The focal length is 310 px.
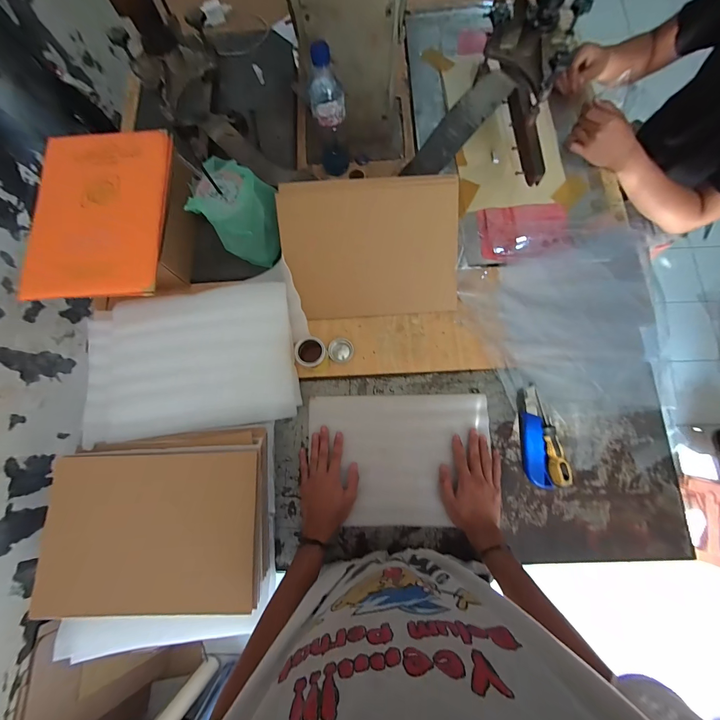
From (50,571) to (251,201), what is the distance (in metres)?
0.675

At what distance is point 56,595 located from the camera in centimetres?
46.8

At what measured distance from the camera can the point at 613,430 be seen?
561 millimetres

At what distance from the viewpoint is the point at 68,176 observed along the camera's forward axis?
577 mm

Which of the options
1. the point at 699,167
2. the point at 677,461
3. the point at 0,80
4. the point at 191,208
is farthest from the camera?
the point at 677,461

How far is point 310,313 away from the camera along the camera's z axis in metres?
0.620

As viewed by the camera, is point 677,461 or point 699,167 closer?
point 699,167

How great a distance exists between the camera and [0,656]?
2.688ft

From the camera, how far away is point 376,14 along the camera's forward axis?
0.488 meters

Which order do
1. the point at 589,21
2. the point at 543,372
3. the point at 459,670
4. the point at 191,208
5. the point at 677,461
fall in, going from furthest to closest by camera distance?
1. the point at 589,21
2. the point at 677,461
3. the point at 543,372
4. the point at 191,208
5. the point at 459,670

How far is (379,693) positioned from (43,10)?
5.924 ft

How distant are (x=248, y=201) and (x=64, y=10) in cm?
125.5

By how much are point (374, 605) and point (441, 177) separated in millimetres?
631

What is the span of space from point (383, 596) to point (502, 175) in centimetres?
80.5

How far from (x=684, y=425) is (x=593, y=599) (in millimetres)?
930

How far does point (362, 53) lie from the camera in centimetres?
53.5

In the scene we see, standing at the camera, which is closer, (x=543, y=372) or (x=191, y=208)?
(x=191, y=208)

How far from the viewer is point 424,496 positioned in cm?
55.6

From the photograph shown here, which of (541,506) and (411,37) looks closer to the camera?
(541,506)

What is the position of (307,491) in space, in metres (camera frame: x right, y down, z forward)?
(-0.093, 0.233, 0.542)

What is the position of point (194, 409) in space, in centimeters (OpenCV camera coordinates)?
(-31.2, 9.4, 57.7)

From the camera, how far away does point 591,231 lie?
0.648m

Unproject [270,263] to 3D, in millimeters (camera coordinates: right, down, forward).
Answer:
(-187, -201, 635)
